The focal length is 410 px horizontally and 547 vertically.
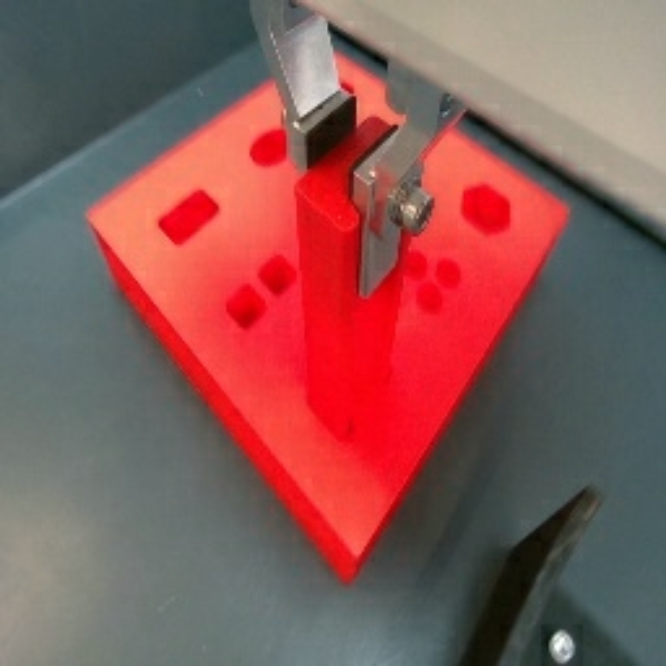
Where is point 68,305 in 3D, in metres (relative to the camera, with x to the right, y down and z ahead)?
(-0.182, -0.014, 0.285)

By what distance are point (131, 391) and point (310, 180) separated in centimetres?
18.3

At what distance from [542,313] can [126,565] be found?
29.6 cm

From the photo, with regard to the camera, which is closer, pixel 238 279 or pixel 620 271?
pixel 238 279

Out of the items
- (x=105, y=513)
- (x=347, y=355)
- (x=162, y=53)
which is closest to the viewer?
(x=347, y=355)

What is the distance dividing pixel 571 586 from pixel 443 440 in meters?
0.09

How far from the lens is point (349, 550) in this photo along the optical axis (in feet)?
0.57

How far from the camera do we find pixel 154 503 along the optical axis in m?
0.23

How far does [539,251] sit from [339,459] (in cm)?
16.7

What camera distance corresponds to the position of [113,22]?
346 mm

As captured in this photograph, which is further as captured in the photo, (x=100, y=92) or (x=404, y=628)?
(x=100, y=92)

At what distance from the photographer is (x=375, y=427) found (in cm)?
19.9

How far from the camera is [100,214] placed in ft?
0.84

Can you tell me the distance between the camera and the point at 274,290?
0.25m

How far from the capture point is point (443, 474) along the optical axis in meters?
0.24

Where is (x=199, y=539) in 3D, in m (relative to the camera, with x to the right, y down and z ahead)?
(-0.069, 0.085, 0.220)

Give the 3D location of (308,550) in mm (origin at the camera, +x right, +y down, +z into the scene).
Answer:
(-9, 89, 220)

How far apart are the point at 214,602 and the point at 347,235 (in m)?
0.16

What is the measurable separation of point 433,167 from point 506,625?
0.709 feet

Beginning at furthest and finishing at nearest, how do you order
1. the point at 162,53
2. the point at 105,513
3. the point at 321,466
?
the point at 162,53, the point at 105,513, the point at 321,466

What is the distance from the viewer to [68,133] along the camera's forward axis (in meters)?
0.35

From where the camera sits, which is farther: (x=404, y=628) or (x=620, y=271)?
(x=620, y=271)

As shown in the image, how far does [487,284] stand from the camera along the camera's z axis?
241 mm
